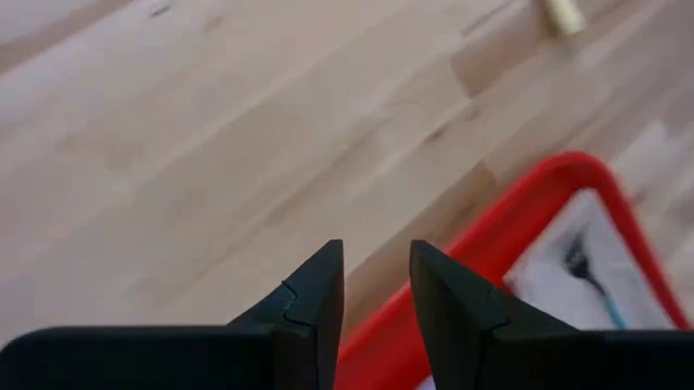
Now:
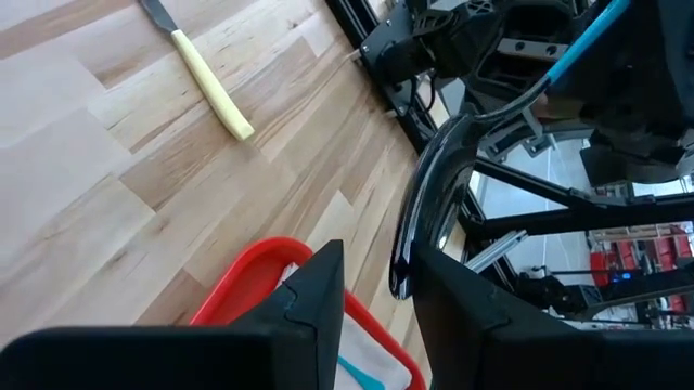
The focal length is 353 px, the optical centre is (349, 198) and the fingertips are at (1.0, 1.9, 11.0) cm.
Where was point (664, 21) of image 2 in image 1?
out of view
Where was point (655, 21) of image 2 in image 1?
out of view
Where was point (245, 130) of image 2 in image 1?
[577, 22]
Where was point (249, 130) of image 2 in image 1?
[582, 22]
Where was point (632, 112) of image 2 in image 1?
out of view
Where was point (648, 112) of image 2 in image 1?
out of view
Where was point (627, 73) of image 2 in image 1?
out of view
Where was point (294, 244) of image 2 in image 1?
[595, 164]
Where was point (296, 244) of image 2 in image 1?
[597, 164]
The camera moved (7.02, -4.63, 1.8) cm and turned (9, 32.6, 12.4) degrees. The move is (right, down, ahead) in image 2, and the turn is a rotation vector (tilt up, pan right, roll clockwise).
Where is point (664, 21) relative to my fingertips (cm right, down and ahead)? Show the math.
Same point in image 1: out of view, so can't triangulate
Depth ≈ 13.4 cm
Right of the camera ≈ 12.1 cm
Down from the camera ≈ -6.8 cm
From the fingertips = (right, down, depth) - fingertips = (12.1, -6.8, 13.4) - (1.0, 1.9, 11.0) = (11.1, -8.7, 2.4) cm
Would closing now pinch that exact spot? no
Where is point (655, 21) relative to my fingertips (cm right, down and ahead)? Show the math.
Same point in image 1: out of view, so can't triangulate
Depth ≈ 13.5 cm
Right of the camera ≈ 11.9 cm
Down from the camera ≈ -6.9 cm
From the fingertips = (right, down, depth) - fingertips = (11.9, -6.9, 13.5) - (1.0, 1.9, 11.0) = (10.9, -8.8, 2.5) cm
Would closing now pinch that exact spot? no
